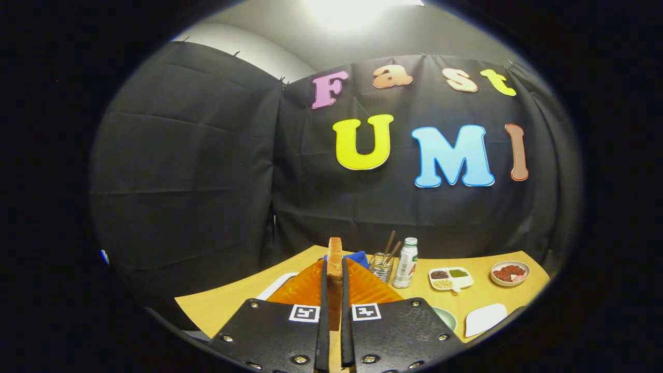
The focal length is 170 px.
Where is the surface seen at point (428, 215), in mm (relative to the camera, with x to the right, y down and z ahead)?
(385, 108, 633)

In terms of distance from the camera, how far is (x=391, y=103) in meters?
0.705

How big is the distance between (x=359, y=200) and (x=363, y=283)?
69.5 cm

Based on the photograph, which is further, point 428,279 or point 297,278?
point 428,279

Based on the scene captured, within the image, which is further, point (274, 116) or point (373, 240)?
point (274, 116)

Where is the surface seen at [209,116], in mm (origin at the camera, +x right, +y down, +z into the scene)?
(-679, -471, 617)

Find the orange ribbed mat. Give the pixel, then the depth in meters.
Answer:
[305, 287], 0.092 meters

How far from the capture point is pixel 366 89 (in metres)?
0.767

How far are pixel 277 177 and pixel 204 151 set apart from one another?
1.647 feet

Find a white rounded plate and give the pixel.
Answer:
(485, 319)

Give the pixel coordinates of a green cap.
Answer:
(411, 242)

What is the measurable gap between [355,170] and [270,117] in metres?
0.728

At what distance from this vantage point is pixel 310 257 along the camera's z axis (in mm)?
712

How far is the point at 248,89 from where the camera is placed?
777 millimetres

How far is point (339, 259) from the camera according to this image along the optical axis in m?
0.138

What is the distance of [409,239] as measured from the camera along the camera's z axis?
0.450 meters

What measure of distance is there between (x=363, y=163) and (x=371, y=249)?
465 millimetres

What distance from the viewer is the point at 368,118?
0.767m

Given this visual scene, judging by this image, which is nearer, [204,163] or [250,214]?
[204,163]

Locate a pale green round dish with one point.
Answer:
[446, 317]

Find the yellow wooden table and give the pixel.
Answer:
(486, 296)

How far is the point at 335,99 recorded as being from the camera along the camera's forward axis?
0.859 meters
